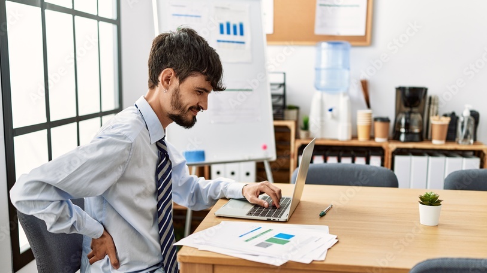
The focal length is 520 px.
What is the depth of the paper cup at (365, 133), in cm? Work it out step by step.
Endpoints: (364, 124), (364, 141)
Actual size ~ 10.6 cm
Size in the image = 141 - 124 = 17 px
Depth = focal length * actual size / size in the image = 520 * 10.6 / 17 = 324.2 cm
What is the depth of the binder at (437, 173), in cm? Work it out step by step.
Endpoints: (437, 153), (435, 189)
Actual size ~ 21.7 cm
Size in the image = sqrt((437 - 435)**2 + (189 - 153)**2) = 36 px
Depth = focal length * actual size / size in the image = 520 * 21.7 / 36 = 313.4 cm
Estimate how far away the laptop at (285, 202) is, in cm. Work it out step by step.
Endpoints: (215, 214), (315, 141)
Actual size ~ 40.3 cm
Size in the image = sqrt((315 - 215)**2 + (214 - 141)**2) = 124 px
Depth = focal length * actual size / size in the image = 520 * 40.3 / 124 = 169.0 cm
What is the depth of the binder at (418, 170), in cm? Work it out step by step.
Endpoints: (419, 155), (418, 188)
Actual size ~ 20.2 cm
Size in the image = sqrt((419 - 418)**2 + (188 - 155)**2) = 33 px
Depth = focal length * actual size / size in the image = 520 * 20.2 / 33 = 318.3 cm
